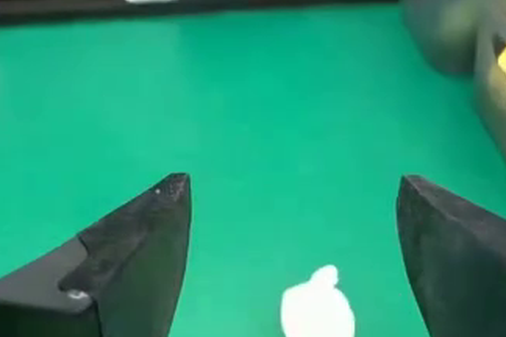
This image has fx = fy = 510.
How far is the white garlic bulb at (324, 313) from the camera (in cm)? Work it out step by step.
Physical span ≈ 3.0 cm
Opposite edges: (283, 329), (349, 304)
Span in the image = √((349 − 283)² + (329 − 304)²) = 71 px
Depth = focal length × physical span / span in the image = 510 × 3.0 / 71 = 21.5 cm
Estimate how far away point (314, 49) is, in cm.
42.5
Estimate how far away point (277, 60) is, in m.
0.415
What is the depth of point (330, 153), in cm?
32.1
